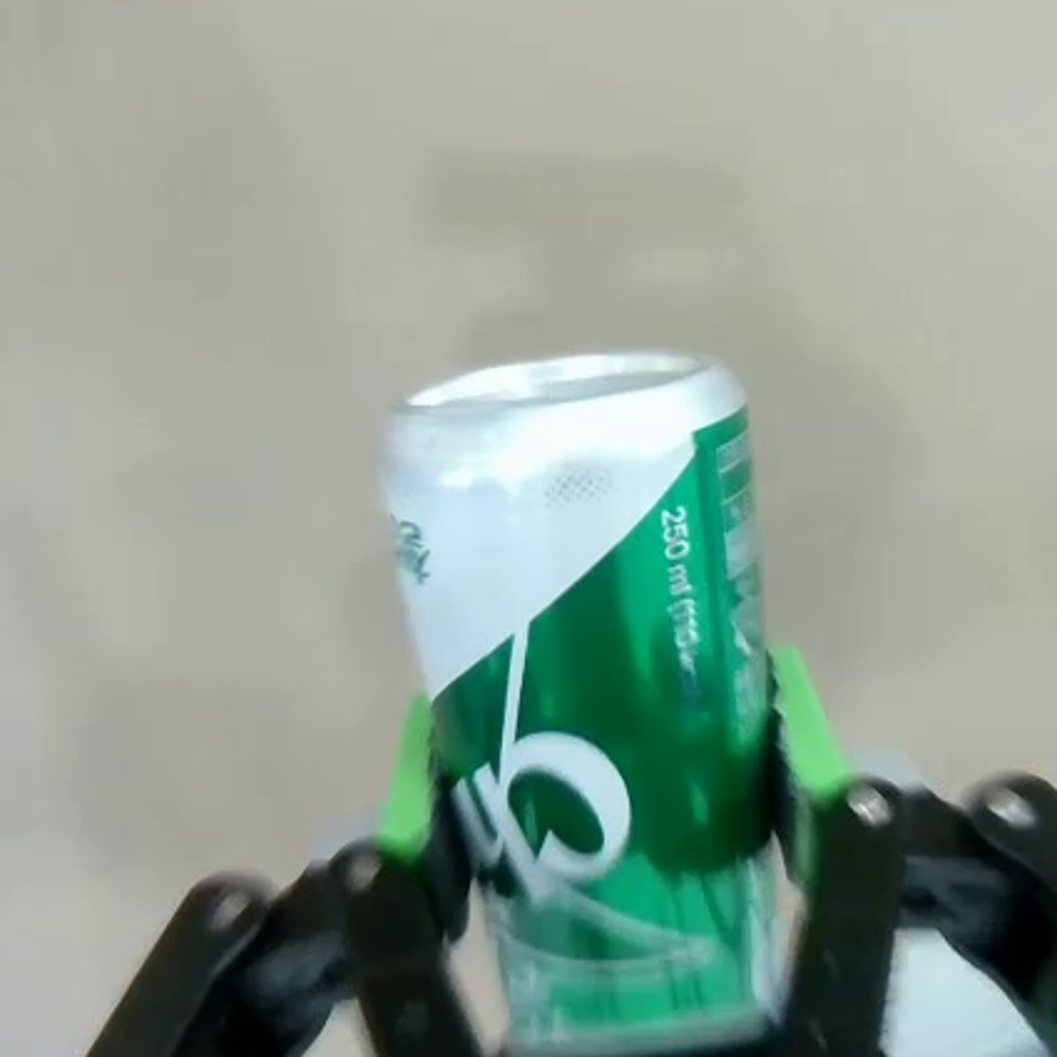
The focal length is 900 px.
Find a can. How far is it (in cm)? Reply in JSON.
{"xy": [568, 496], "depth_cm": 10.7}
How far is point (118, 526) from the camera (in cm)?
24.5
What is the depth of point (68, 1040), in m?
0.297
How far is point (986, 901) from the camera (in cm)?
9.6
